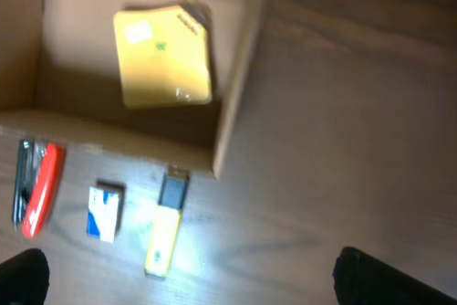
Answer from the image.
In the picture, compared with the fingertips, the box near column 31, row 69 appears higher.
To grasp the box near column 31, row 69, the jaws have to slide left.
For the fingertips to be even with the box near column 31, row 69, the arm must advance 21.2 centimetres.
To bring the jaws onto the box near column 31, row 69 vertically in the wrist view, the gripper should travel 3.6 centimetres up.
